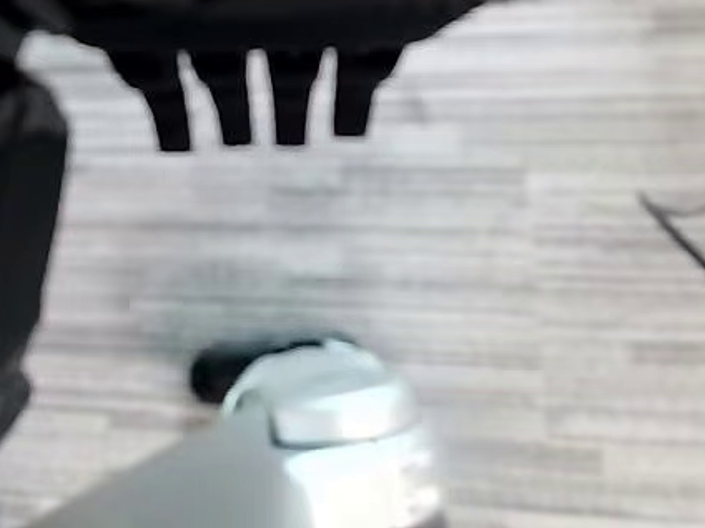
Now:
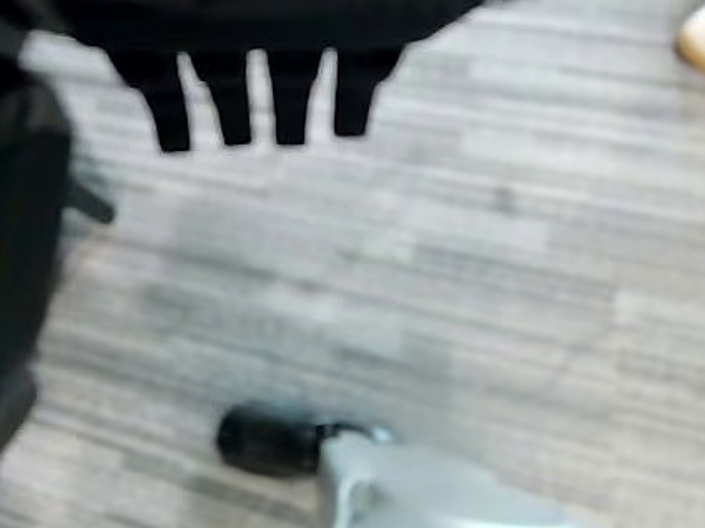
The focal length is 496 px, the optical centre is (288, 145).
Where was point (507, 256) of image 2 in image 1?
[426, 163]
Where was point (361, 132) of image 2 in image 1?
on the gripper
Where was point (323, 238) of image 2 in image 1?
[256, 181]
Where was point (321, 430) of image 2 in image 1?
[280, 352]
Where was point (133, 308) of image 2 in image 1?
[89, 284]
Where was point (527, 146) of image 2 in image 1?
[432, 56]
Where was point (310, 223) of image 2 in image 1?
[241, 170]
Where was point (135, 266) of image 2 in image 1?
[82, 245]
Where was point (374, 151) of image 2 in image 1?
hidden
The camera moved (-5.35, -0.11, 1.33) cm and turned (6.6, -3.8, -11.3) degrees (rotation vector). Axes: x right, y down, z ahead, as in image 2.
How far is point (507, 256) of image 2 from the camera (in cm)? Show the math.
Same point in image 1: (426, 163)
Lens distortion: small
Corrected for the turn = (426, 163) rotated by (-6.6, 3.8, 11.3) degrees = (452, 252)
Disparity in x = 452 − 507 = -55 px
Pixels from centre = 452 − 288 = 164 px
Depth = (focal length × move right − pixels from centre × move ahead) / disparity = (496 × (-5.35) − 164 × 1.33) / (-55) = (-2653.6 − 218.12) / (-55) = -2871.72 / (-55) = 52.2 cm
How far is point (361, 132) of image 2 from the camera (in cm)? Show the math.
Same point in image 1: it moves with the camera, so can't triangulate
Depth by eye ≈ 14.3 cm
